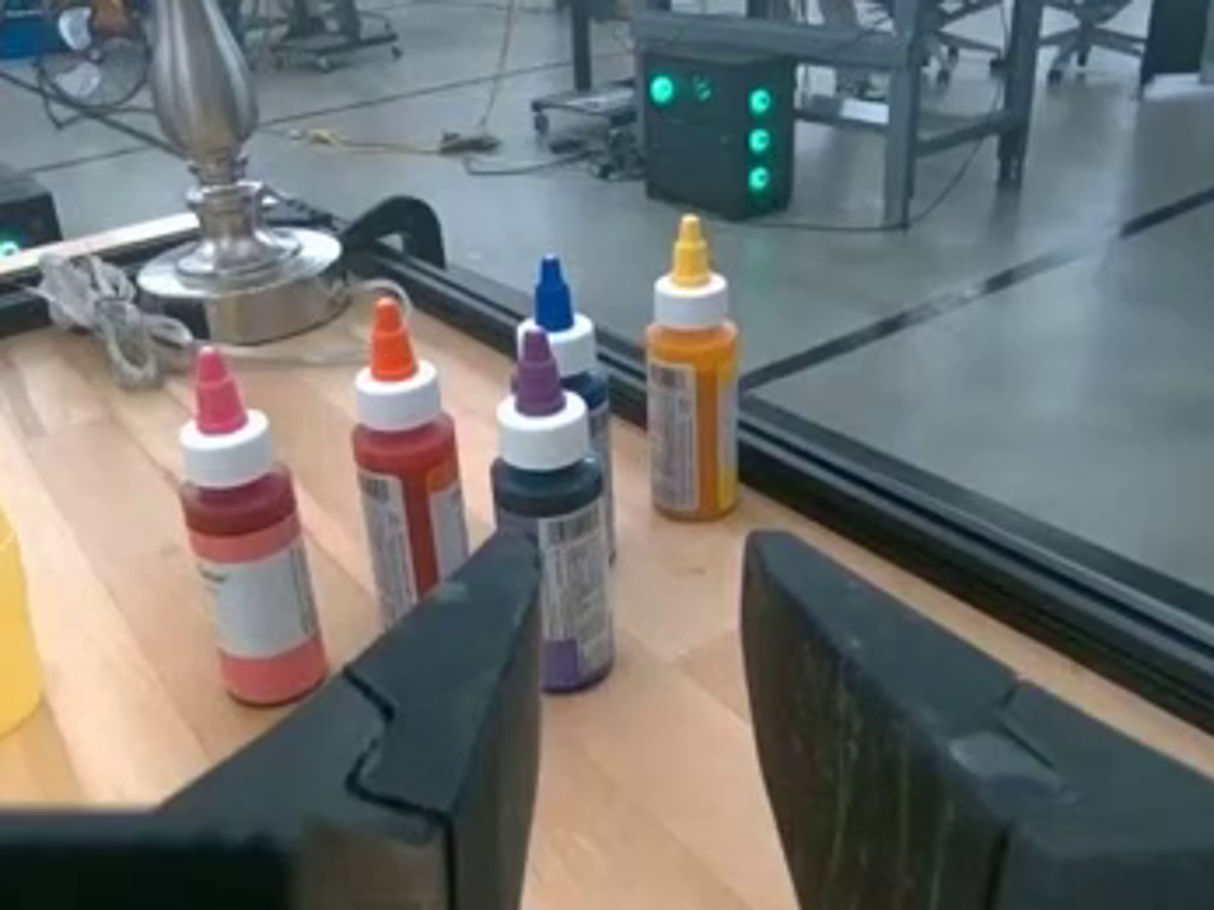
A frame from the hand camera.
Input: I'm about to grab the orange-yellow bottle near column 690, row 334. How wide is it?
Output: 3.4 centimeters
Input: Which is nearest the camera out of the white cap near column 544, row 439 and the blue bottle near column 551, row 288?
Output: the white cap
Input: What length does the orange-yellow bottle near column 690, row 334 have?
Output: 12.1 centimeters
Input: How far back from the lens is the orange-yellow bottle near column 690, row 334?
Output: 42.7 centimeters
